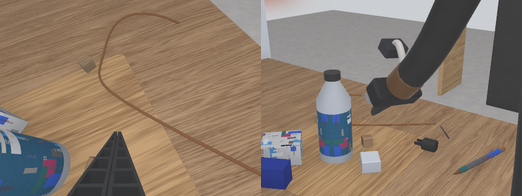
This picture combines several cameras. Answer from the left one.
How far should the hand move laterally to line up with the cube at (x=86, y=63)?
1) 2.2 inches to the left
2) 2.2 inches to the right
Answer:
1
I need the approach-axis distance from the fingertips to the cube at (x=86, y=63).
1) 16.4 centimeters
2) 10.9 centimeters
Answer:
2
